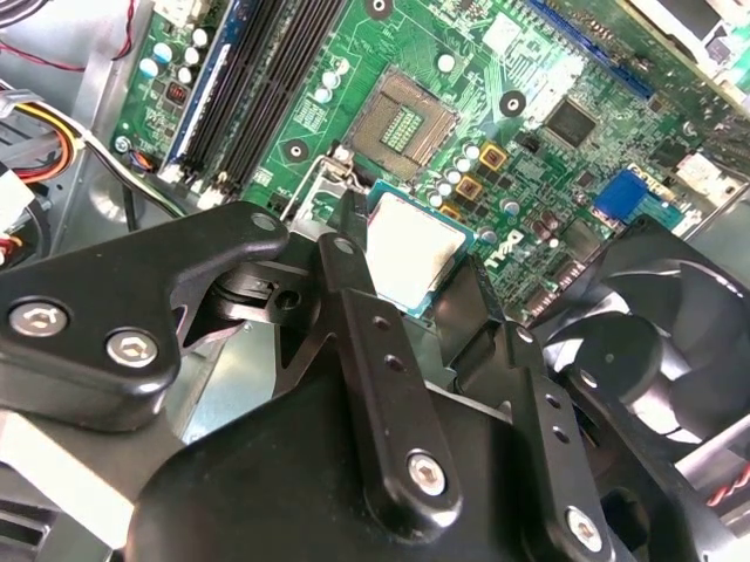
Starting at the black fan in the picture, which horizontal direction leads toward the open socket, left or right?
Left.

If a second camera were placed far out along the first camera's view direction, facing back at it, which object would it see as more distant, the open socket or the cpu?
The cpu.

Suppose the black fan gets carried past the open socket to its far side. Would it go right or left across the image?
Left.

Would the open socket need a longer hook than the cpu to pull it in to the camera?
Yes.

